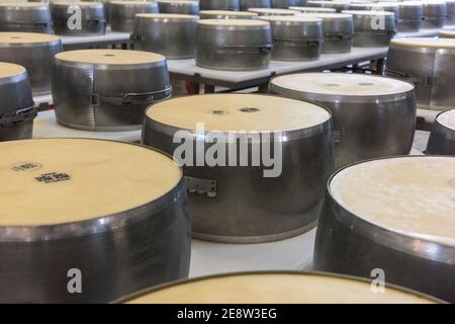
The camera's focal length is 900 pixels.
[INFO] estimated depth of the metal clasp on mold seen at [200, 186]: 2136 millimeters
